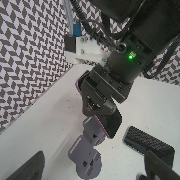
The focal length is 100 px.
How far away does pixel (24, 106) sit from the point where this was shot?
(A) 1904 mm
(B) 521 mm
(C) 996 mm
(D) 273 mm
(B) 521 mm
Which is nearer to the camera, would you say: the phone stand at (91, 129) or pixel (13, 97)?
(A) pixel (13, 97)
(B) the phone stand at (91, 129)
(B) the phone stand at (91, 129)
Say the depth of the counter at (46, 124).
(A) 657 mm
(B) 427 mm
(B) 427 mm
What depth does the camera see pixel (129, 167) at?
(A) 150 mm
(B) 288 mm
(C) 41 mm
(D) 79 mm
(B) 288 mm
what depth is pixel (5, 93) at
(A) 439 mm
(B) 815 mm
(A) 439 mm
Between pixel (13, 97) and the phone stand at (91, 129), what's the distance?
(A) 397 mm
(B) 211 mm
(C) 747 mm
(A) 397 mm
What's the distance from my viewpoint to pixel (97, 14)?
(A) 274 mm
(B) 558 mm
(B) 558 mm
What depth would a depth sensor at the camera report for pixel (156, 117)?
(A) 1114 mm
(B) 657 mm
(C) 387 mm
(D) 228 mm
(C) 387 mm
